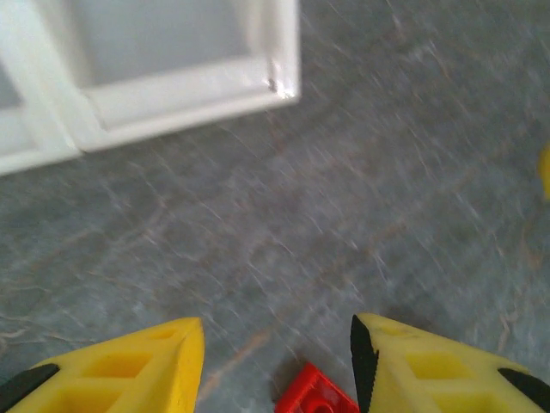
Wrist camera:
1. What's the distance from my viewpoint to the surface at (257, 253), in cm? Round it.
I'd say 20 cm.
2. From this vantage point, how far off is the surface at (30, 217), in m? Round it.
It's roughly 0.19 m from the lens.
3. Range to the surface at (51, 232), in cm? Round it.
It's 19 cm away.
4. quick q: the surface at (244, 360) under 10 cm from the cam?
no
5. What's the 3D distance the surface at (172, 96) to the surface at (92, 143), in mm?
46 mm
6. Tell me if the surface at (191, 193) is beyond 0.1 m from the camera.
yes
